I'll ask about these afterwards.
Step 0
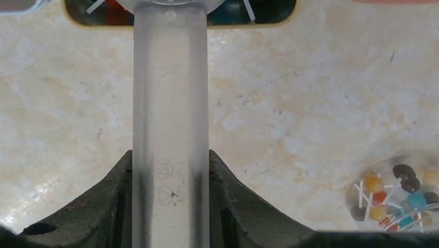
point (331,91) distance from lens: 27.0 centimetres
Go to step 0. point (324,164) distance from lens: 31.2 centimetres
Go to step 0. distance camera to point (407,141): 30.9 centimetres
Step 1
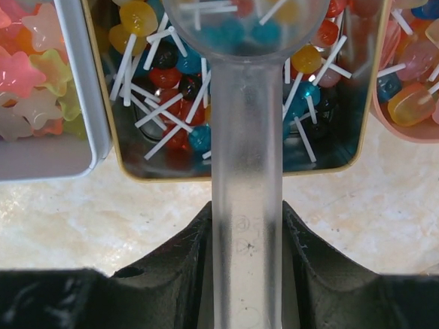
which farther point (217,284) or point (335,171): Point (335,171)
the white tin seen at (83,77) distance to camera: 12.6 centimetres
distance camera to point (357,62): 14.8 centimetres
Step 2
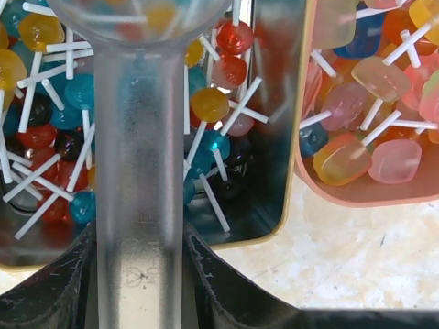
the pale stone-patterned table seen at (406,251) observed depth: 26.0 centimetres
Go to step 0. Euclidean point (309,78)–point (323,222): 16.0 centimetres
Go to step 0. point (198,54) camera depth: 11.3 centimetres
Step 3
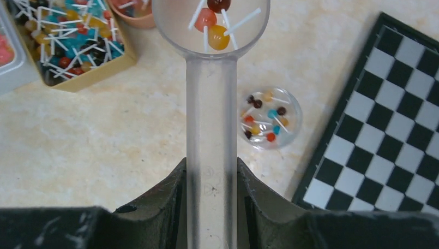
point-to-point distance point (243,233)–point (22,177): 39.7 centimetres
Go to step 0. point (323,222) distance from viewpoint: 35.6 centimetres
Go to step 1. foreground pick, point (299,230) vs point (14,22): Point (299,230)
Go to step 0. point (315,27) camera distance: 24.0 centimetres
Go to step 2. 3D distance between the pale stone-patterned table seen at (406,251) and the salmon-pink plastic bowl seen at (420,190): 8.6 centimetres
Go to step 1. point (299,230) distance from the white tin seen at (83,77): 9.6 centimetres
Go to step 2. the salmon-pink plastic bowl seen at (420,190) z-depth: 18.9 centimetres
